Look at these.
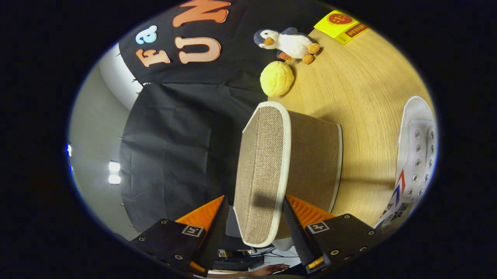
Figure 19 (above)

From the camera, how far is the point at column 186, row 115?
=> 0.974 meters
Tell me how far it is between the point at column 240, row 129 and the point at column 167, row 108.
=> 0.727 meters
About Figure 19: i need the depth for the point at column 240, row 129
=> 1.078 meters
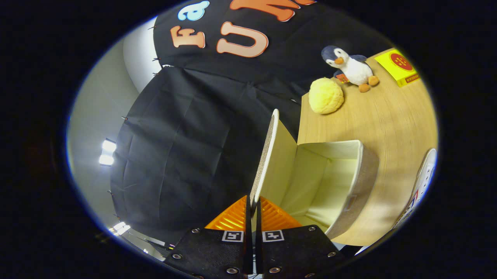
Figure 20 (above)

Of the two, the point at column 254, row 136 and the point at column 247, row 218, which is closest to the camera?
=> the point at column 247, row 218
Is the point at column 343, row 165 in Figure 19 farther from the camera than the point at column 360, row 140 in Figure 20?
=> no
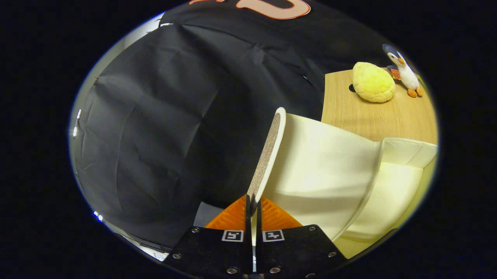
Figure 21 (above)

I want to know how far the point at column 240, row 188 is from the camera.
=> 0.830 meters
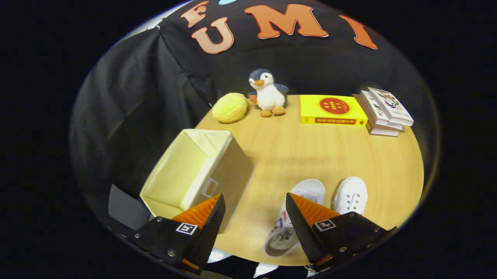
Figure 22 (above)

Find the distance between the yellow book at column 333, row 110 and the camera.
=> 0.385 meters
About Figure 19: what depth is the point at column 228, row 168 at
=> 1.034 meters
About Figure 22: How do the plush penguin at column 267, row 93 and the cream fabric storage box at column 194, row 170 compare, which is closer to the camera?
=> the cream fabric storage box
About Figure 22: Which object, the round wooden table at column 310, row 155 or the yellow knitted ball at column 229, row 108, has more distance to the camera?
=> the yellow knitted ball
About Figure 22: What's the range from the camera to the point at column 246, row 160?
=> 0.325 meters
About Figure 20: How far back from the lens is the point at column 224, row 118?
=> 0.957 meters
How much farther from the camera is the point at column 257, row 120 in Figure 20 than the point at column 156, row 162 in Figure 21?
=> 0.487 meters
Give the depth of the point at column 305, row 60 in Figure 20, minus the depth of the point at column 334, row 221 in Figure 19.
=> 0.481 meters
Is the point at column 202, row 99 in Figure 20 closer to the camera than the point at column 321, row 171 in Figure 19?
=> no
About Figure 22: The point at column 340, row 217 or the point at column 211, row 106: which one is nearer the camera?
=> the point at column 340, row 217
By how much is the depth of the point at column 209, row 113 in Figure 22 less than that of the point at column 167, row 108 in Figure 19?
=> 0.212 meters
